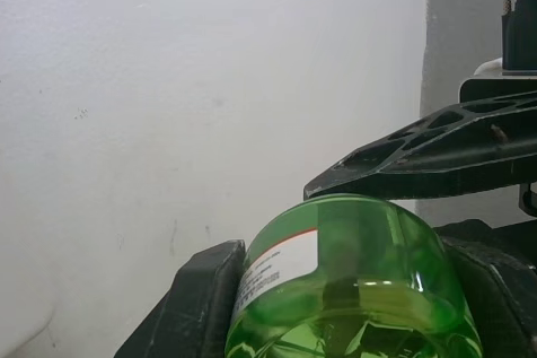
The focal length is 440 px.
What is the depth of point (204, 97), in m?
0.307
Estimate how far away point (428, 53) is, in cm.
61.5
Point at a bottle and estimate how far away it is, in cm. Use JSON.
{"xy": [353, 350], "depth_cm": 7.2}
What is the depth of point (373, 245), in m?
0.073
